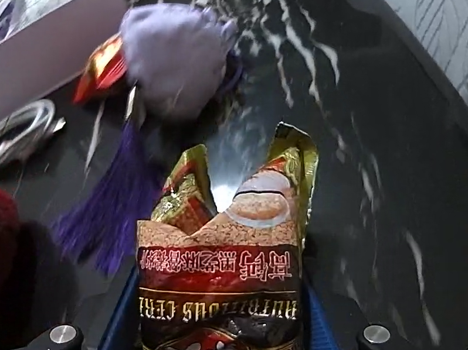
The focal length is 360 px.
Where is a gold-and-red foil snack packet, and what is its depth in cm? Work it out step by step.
Location: (219, 277)
Opposite edges: (139, 286), (301, 277)
Apparent size = √((301 − 139)² + (286 − 277)²) = 162 px
Actual size ≈ 4.4 cm
Depth = focal length × actual size ÷ apparent size = 360 × 4.4 ÷ 162 = 9.8 cm
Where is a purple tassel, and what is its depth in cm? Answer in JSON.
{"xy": [98, 227], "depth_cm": 16.5}
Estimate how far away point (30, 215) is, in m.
0.186
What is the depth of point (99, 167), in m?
0.194
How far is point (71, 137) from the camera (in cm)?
21.7
